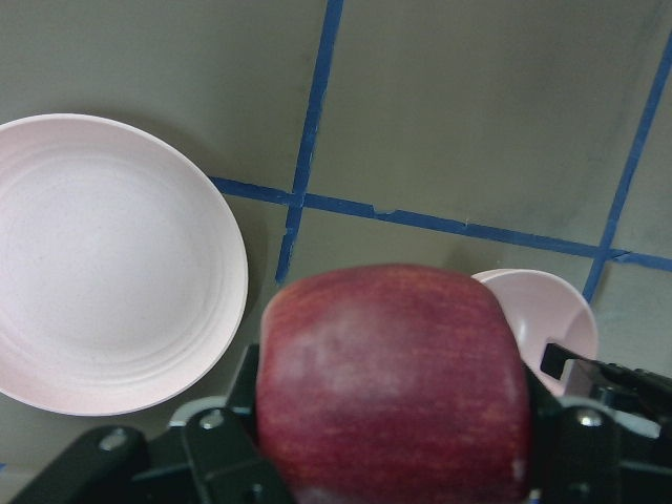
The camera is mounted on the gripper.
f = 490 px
The z-distance from the camera to point x=100, y=465 is 0.092 meters.
Taking point x=219, y=488 as the reference, point x=646, y=452 is farther away by 0.027 meters.
The camera sees point x=222, y=71 at a depth of 0.313 meters.
The depth of point x=352, y=207 is 0.349 meters.
In camera coordinates, point x=100, y=285 has a depth of 0.333 meters.
The distance from the camera to point x=50, y=171 is 0.308 meters.
The real-world distance between point x=352, y=207 and point x=100, y=285 is approximately 0.180 meters.
